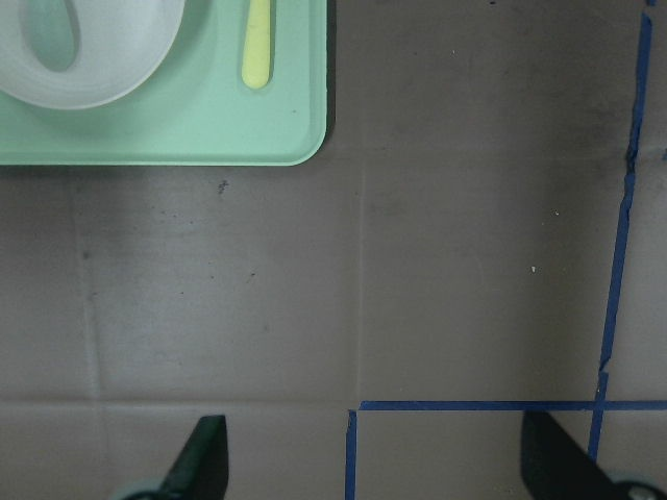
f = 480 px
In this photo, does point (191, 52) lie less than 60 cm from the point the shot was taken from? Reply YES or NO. YES
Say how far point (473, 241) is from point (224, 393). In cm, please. 27.2 cm
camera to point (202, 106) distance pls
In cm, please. 40.2 cm
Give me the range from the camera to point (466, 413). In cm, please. 46.7 cm
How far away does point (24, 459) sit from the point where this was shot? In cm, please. 47.3 cm
